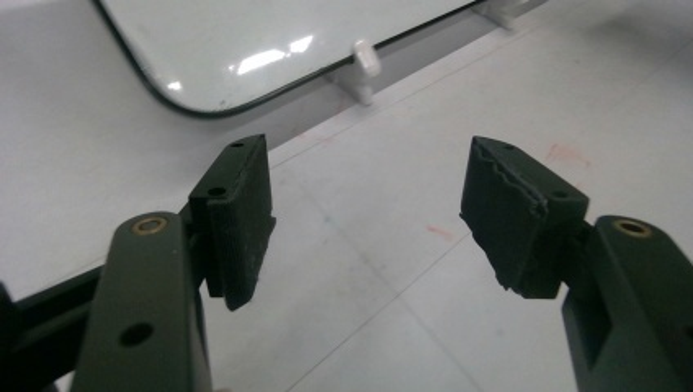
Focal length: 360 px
(1) I'd like the distance from the camera to the point at (x=383, y=329).
Solution: Approximately 6.0 inches.
(2) Which is further off, the point at (x=174, y=306) or the point at (x=659, y=30)?
Solution: The point at (x=659, y=30).
(3) Is the point at (x=675, y=270) in front of the point at (x=375, y=93), as seen from the camera? Yes or no?
Solution: Yes.
